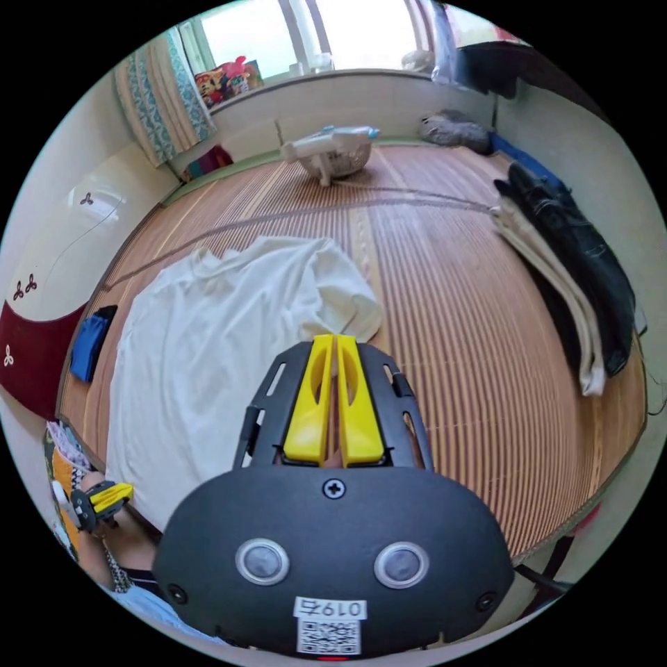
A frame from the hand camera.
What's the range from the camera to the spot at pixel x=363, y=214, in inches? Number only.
15.4
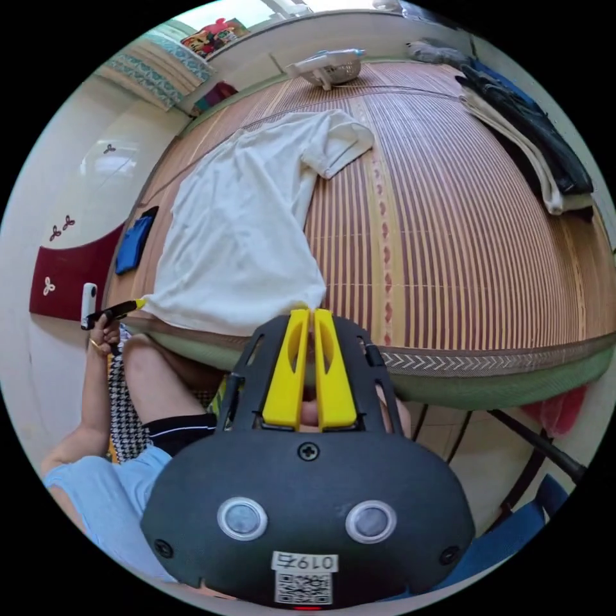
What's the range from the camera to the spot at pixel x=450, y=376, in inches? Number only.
7.1
